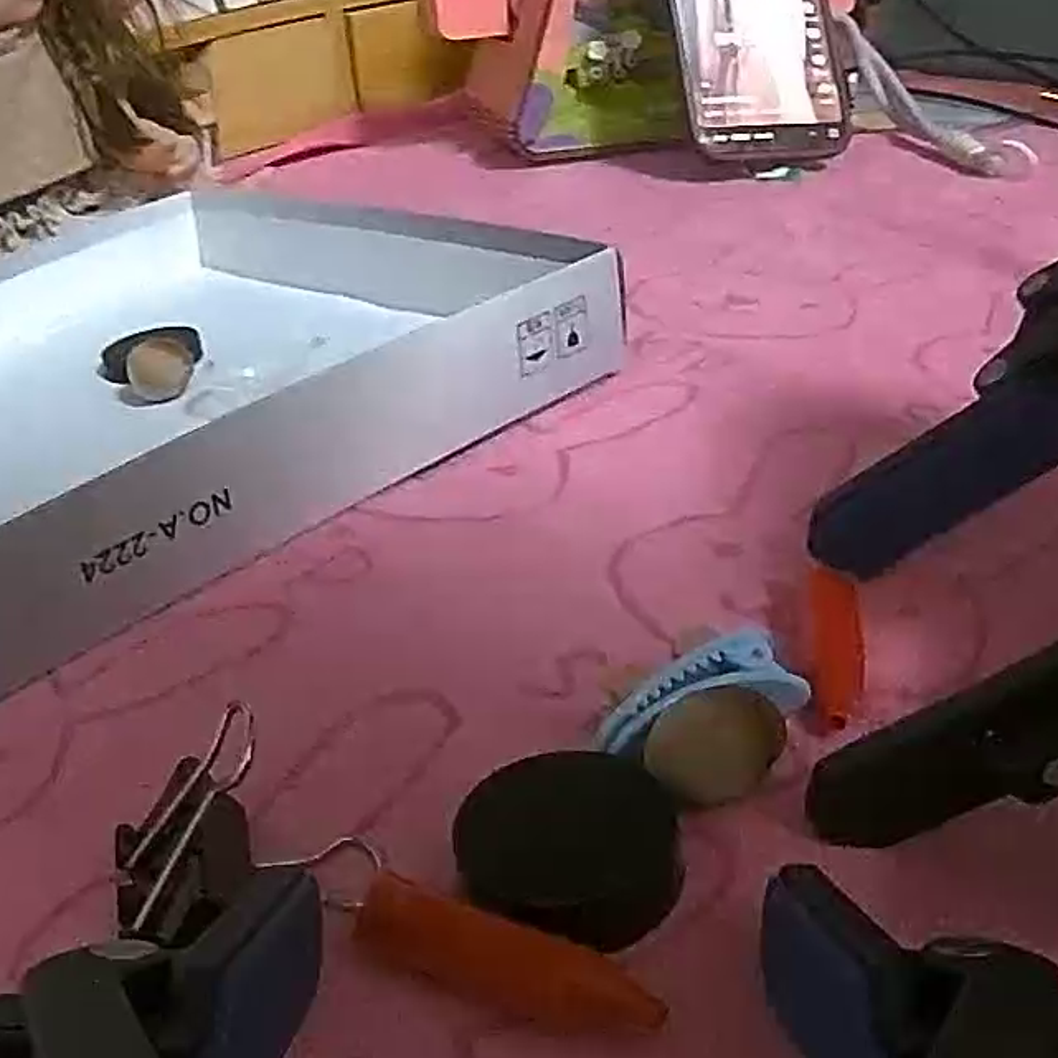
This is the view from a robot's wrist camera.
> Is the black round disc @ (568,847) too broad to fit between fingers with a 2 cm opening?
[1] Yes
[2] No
[1]
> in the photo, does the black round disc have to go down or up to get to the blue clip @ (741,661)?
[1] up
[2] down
[1]
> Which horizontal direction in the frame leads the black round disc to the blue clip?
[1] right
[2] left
[1]
